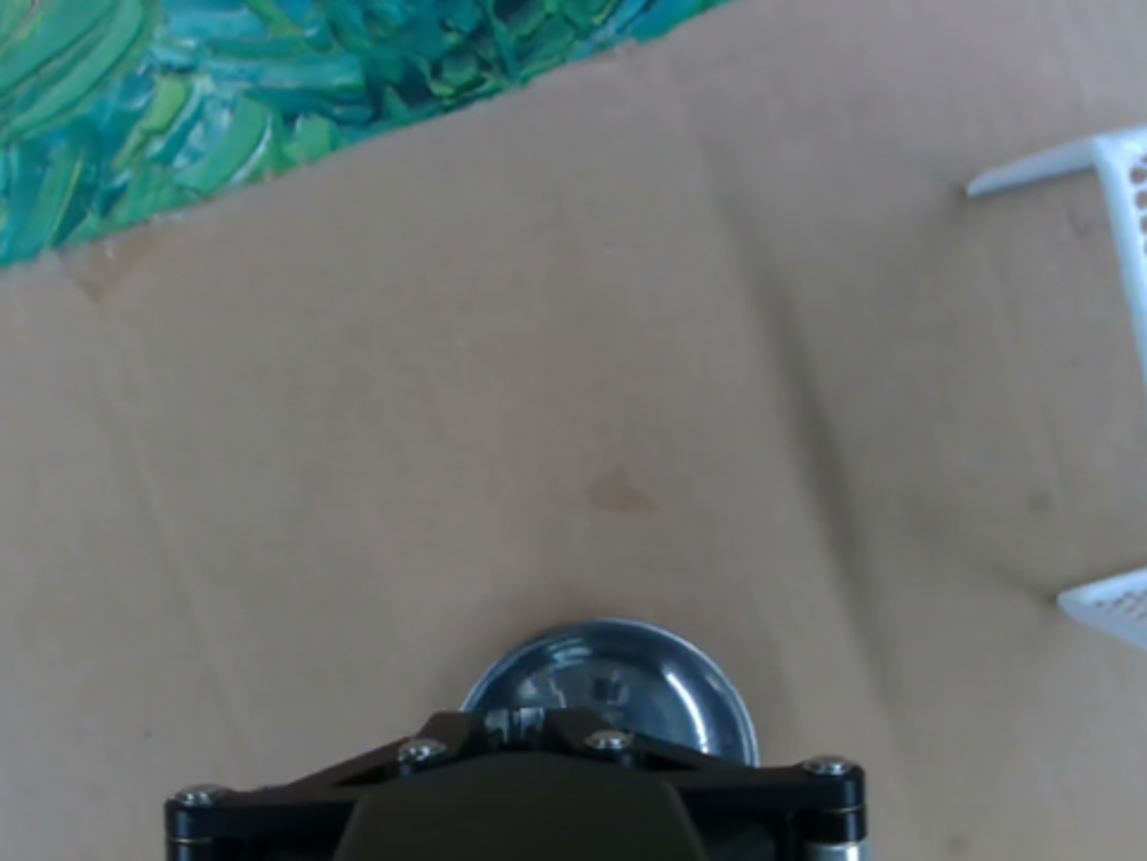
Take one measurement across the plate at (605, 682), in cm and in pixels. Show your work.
True size ≈ 6.2 cm
Edge pixels: (505, 656), (744, 703)
Size in pixels = sqrt((744 - 505)^2 + (703 - 656)^2) = 244 px
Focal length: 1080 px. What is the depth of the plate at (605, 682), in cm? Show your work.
Distance from the camera = focal length * true size / size in pixels = 1080 * 6.2 / 244 = 27.4 cm
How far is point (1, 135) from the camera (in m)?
0.271
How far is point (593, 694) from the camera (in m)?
0.273
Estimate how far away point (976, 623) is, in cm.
28.4
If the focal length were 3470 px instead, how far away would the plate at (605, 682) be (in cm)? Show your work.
Distance from the camera = focal length * true size / size in pixels = 3470 * 6.2 / 244 = 88.2 cm
